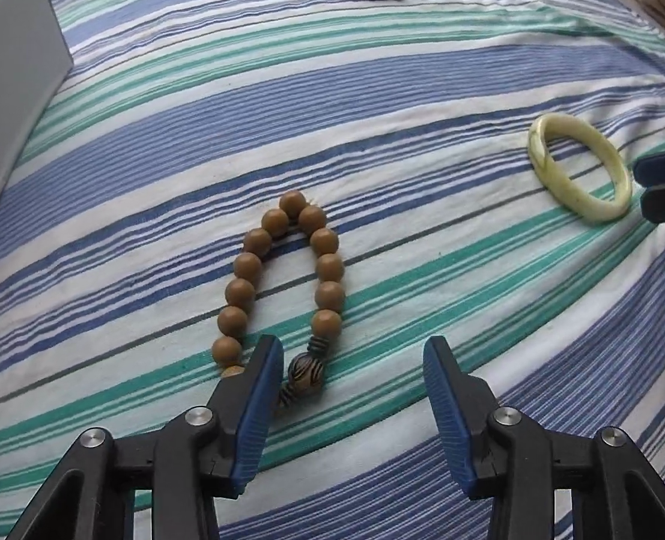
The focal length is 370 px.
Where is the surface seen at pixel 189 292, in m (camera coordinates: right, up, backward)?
(-0.057, -0.009, -0.140)

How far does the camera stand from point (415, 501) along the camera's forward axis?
0.365 ft

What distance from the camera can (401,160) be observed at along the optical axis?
173 mm

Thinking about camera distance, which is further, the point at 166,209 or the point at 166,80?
the point at 166,80

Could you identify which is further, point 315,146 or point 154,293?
point 315,146

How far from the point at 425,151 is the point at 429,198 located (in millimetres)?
30

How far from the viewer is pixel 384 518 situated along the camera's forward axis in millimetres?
108

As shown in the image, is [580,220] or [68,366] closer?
[68,366]

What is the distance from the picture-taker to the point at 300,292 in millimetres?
142

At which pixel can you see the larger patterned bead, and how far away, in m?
(304, 373), 0.123 m

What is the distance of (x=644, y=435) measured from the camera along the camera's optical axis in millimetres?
118

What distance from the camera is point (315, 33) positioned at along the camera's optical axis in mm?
219

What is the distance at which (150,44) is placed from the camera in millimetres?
212

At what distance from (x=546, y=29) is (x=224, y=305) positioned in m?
0.362

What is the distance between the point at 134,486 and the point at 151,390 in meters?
0.061

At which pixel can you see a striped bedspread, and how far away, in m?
(416, 106), 0.190 m

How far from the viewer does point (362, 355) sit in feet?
0.438

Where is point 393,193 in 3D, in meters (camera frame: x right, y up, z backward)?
(0.028, 0.035, -0.164)

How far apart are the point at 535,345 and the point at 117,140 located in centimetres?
23.2

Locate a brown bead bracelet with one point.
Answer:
[283, 286]
